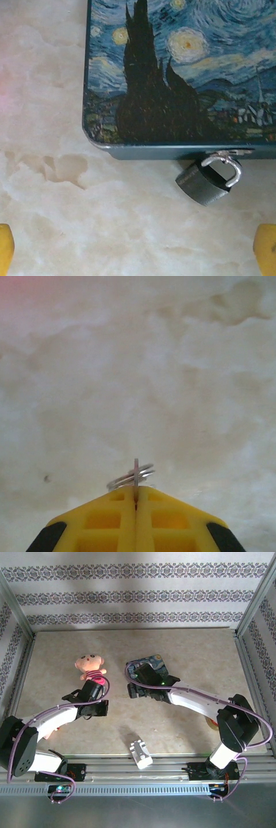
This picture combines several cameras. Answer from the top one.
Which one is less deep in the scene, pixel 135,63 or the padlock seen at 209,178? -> pixel 135,63
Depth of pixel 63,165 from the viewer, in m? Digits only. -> 0.210
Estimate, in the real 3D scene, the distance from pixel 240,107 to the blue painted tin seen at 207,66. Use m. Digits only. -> 0.030
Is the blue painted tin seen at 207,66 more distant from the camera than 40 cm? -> nope
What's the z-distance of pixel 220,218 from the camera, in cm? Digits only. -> 19.5
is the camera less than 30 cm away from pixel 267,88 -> yep
